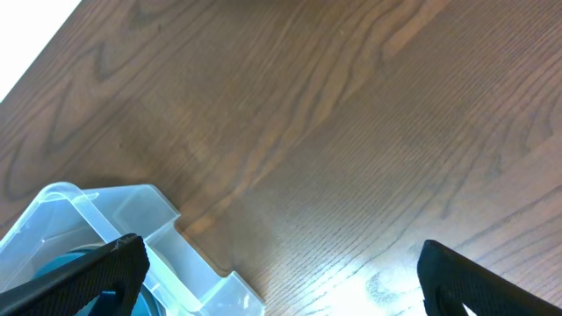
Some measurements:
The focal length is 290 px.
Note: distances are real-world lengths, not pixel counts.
[INFO] the spot at pixel [94, 61] / the spot at pixel [466, 160] distance: 50 cm.
[INFO] spatial distance the spot at pixel [450, 167] to the spot at pixel [507, 249]: 11 cm.
[INFO] more distant of the spot at pixel [443, 150] / the spot at pixel [94, 61]: The spot at pixel [94, 61].
[INFO] distance camera to the spot at pixel [476, 150]: 32 cm.
[INFO] Distance (the spot at pixel [443, 150], the spot at pixel [178, 111]): 33 cm.
[INFO] depth at the spot at pixel [466, 160]: 32 cm.
[INFO] farther from camera (the spot at pixel [178, 111] vs the spot at pixel [450, 167]): The spot at pixel [178, 111].
